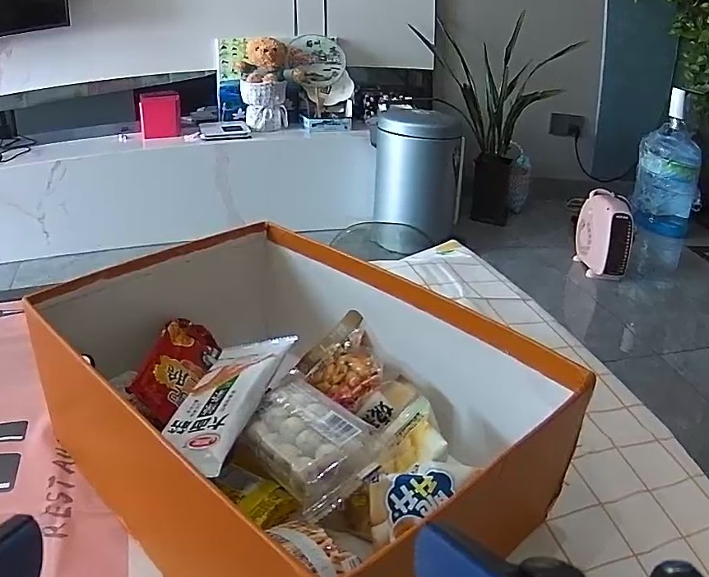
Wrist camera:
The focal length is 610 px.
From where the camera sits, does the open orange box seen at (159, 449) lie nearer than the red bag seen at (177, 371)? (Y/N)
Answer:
Y
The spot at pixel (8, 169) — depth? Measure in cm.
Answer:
150.7 cm
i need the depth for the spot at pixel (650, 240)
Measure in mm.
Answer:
2090 mm
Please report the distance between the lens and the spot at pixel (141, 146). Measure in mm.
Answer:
1649 mm
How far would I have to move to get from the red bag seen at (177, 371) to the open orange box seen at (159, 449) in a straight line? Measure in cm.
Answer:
15.8 cm
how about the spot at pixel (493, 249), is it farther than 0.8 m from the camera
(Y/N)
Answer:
Y
